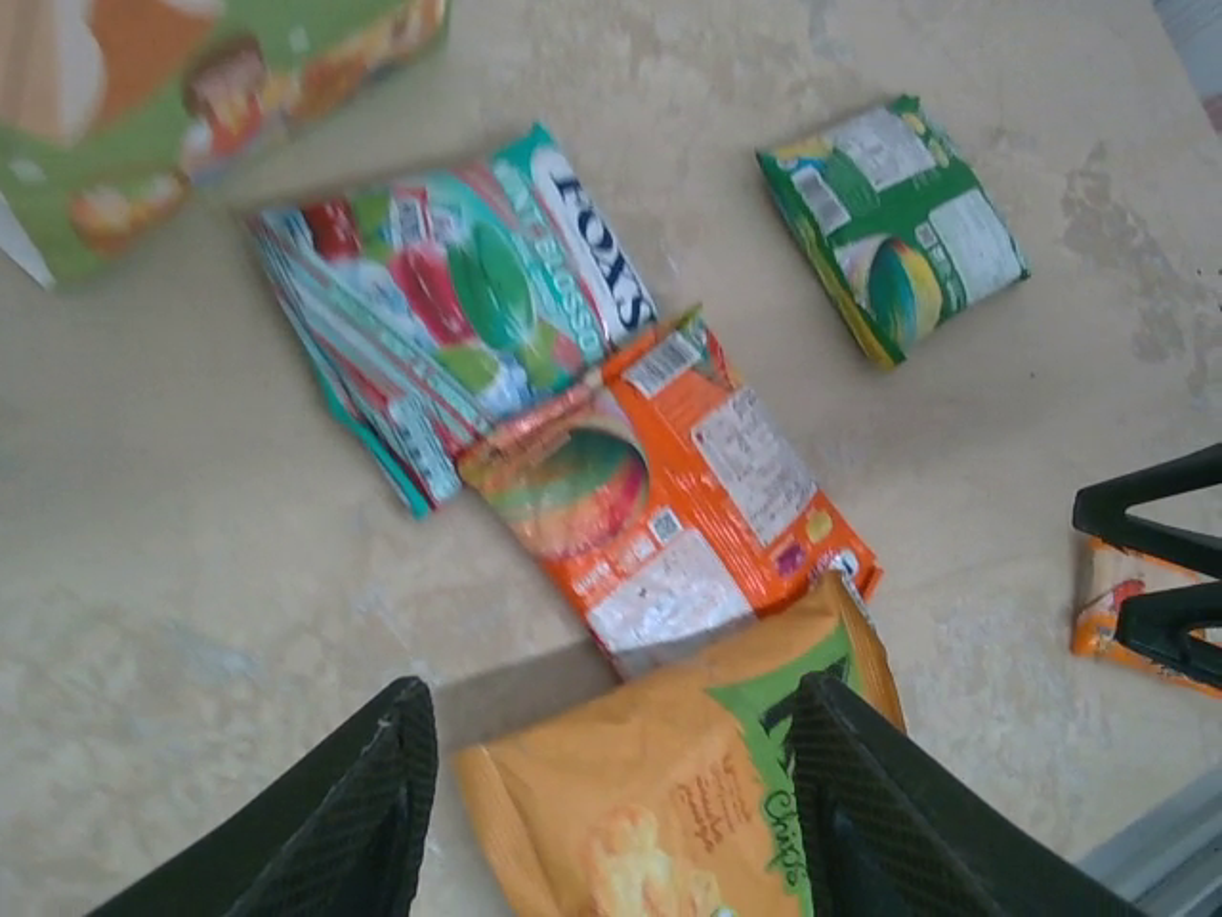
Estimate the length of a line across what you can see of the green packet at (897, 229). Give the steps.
Physical size ≈ 12.4 cm
Opposite edges: (834, 125), (951, 317)
Apparent size = √((951 - 834)² + (317 - 125)²) = 225 px
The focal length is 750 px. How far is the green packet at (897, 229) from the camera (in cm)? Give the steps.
Distance = focal length · physical size / apparent size = 750 · 12.4 / 225 = 41.3 cm
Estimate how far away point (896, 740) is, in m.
0.074
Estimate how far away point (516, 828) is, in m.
0.243
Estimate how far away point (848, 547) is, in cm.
34.5
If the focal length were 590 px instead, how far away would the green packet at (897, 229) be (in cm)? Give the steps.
Distance = focal length · physical size / apparent size = 590 · 12.4 / 225 = 32.5 cm
